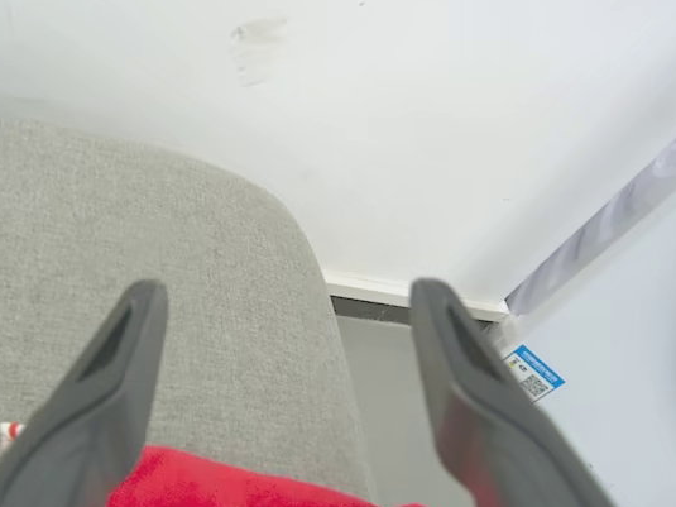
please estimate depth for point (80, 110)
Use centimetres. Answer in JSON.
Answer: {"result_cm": 56.4}
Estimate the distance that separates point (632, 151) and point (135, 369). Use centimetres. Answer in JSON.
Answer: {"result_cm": 73.7}
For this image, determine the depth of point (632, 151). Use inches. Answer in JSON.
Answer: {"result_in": 28.3}
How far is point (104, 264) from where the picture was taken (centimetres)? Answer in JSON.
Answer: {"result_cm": 31.2}
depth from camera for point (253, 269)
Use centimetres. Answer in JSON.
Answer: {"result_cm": 37.5}
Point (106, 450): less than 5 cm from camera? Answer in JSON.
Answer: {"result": false}
